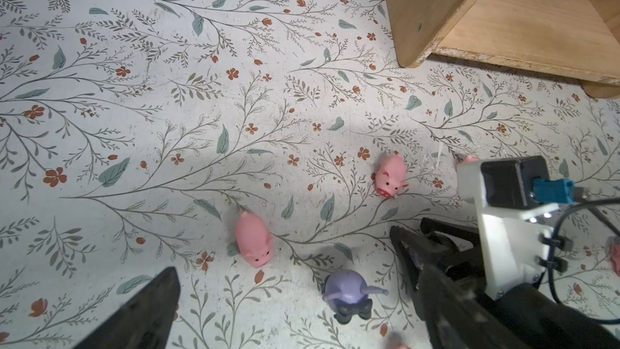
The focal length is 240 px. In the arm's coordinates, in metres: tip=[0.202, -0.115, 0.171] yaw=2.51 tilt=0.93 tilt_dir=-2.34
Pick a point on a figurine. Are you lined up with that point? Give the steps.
Figurine: pixel (345, 288)
Where the gripper would land if lowered vertically: (267, 273)
Offset right in the image: about 0.062 m
Offset up in the image: about -0.010 m
Image right, in the arm's axes = (cos(yaw), sin(yaw)) = (cos(2.51), sin(2.51)) = (-0.807, 0.590)
Image up, in the arm's axes = (-sin(yaw), cos(yaw)) = (-0.590, -0.807)
Move = offset right * image right + offset up * image up = 0.062 * (-0.807, 0.590) + (-0.010) * (-0.590, -0.807) = (-0.044, 0.045) m
Goal = tip + move = (0.202, -0.115) + (-0.044, 0.045) = (0.158, -0.070) m
Distance to move = sqrt((-0.044)^2 + 0.045^2) = 0.063 m
Lined up (within 0.02 m)? 0.063 >= 0.02, so no
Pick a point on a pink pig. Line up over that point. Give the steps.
Pink pig: pixel (254, 238)
Where the gripper would land if lowered vertically: (267, 273)
Offset right in the image: about -0.015 m
Offset up in the image: about 0.027 m
Image right, in the arm's axes = (cos(yaw), sin(yaw)) = (cos(2.51), sin(2.51)) = (-0.807, 0.590)
Image up, in the arm's axes = (-sin(yaw), cos(yaw)) = (-0.590, -0.807)
Move = offset right * image right + offset up * image up = -0.015 * (-0.807, 0.590) + 0.027 * (-0.590, -0.807) = (-0.004, -0.031) m
Goal = tip + move = (0.202, -0.115) + (-0.004, -0.031) = (0.198, -0.146) m
Distance to move = sqrt((-0.004)^2 + (-0.031)^2) = 0.031 m
Lined up before moving (within 0.02 m)? 0.031 >= 0.02, so no
